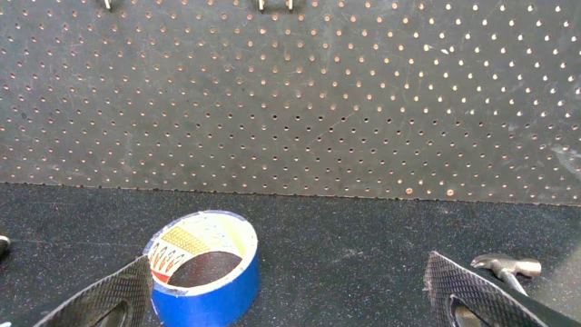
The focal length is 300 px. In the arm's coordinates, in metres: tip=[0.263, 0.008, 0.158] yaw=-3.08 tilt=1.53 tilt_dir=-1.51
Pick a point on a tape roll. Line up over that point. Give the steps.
Tape roll: pixel (204, 263)
Where the gripper would land: below the image
Offset right in the image ≈ -0.079 m
Offset up in the image ≈ 0.126 m
Image right, in the arm's axes = (cos(yaw), sin(yaw)) = (cos(-3.08), sin(-3.08)) = (-0.998, -0.062)
Image up, in the arm's axes = (-sin(yaw), cos(yaw)) = (0.062, -0.998)
Move = offset right × image right + offset up × image up = -0.079 × (-0.998, -0.062) + 0.126 × (0.062, -0.998) = (0.087, -0.121) m
New position = tip + move = (0.263, 0.008) + (0.087, -0.121) = (0.350, -0.113) m
Distance to move = √(0.087² + (-0.121)²) = 0.149 m
Lined up already (within 0.02 m)? 0.149 ≥ 0.02, so no
